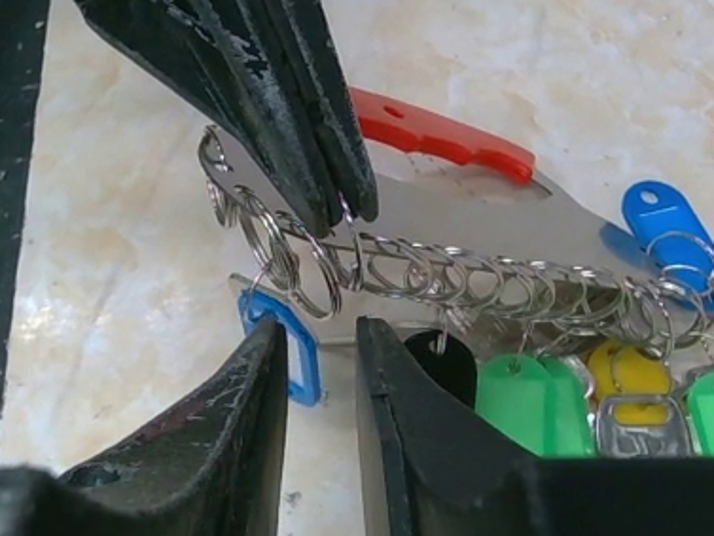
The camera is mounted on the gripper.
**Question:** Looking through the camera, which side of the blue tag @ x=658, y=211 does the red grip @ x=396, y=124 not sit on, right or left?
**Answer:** right

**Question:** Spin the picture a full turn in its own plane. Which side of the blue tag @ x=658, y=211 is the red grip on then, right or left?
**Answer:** left

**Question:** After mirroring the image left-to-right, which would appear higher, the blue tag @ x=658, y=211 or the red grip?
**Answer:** the red grip

